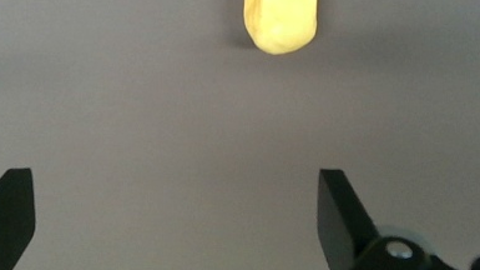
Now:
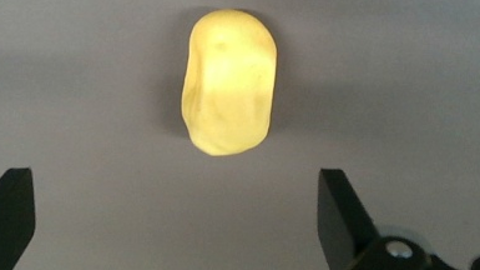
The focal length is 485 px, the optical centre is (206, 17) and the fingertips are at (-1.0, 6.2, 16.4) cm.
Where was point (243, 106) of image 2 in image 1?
[295, 9]
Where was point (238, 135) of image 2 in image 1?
[294, 33]
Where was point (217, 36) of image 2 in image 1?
out of view
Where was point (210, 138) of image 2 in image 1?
[271, 38]
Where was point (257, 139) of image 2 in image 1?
[308, 35]
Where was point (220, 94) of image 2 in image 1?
[275, 1]
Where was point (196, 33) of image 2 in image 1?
out of view
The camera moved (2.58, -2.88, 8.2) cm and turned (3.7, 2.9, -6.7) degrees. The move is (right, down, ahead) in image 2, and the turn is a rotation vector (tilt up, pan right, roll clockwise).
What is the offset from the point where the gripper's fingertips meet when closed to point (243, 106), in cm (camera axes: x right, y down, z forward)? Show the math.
Same point in image 1: (295, 9)
Lens distortion: small
With the camera's turn undone = (295, 9) rotated by (-3.7, -2.9, 6.7) degrees = (269, 49)
Disparity in y = 49 - 106 = -57 px
Pixels from centre = 49 - 17 = 32 px
Depth = (focal length · move down - pixels from centre · move ahead) / disparity = (485 · (-2.88) - 32 · 8.2) / (-57) = (-1396.8 - 262.4) / (-57) = -1659.2 / (-57) = 29.1 cm
Right of the camera = (x - centre x) · depth / focal length = (243 - 206) · 29.1 / 485 = 2.2 cm
Down from the camera = (y - centre y) · depth / focal length = (106 - 17) · 29.1 / 485 = 5.3 cm
From the fingertips = (right, down, depth) - fingertips = (2.2, 5.3, 29.1) - (-1.0, 6.2, 16.4) = (3.2, -0.9, 12.7) cm
Would the fingertips close on that exact spot? no
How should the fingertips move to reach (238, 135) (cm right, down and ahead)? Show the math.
Same point in image 1: (294, 33)
Lens distortion: small
With the camera's turn undone = (294, 33) rotated by (-3.7, -2.9, 6.7) degrees = (265, 73)
Disparity in y = 73 - 135 = -62 px
Pixels from centre = 73 - 17 = 56 px
Depth = (focal length · move down - pixels from centre · move ahead) / disparity = (485 · (-2.88) - 56 · 8.2) / (-62) = (-1396.8 - 459.2) / (-62) = -1856 / (-62) = 29.9 cm
Right of the camera = (x - centre x) · depth / focal length = (238 - 206) · 29.9 / 485 = 2.0 cm
Down from the camera = (y - centre y) · depth / focal length = (135 - 17) · 29.9 / 485 = 7.3 cm
From the fingertips = (right, down, depth) - fingertips = (2.0, 7.3, 29.9) - (-1.0, 6.2, 16.4) = (3.0, 1.1, 13.5) cm
Would the fingertips close on that exact spot? no
